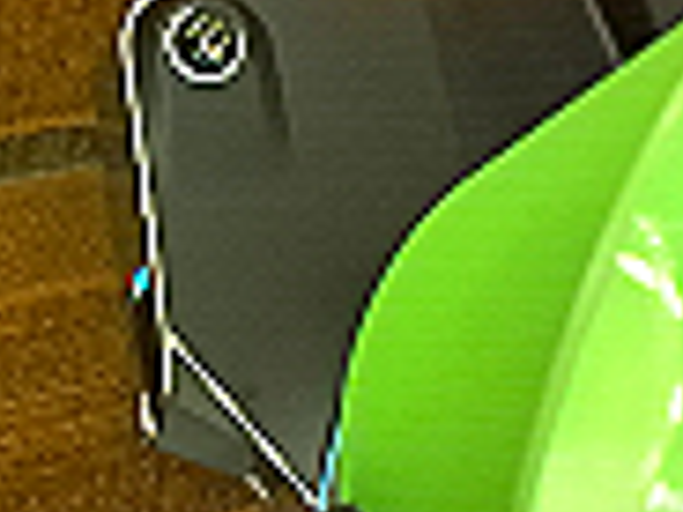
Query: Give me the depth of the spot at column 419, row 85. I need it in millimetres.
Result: 493 millimetres
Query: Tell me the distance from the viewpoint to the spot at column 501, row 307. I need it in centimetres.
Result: 11.3 centimetres
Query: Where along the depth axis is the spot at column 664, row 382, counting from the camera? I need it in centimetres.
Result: 18.1 centimetres
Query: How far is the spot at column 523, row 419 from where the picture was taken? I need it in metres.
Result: 0.102 metres
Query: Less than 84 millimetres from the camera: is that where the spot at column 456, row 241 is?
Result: No
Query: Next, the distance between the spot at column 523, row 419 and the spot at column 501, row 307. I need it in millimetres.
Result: 19 millimetres
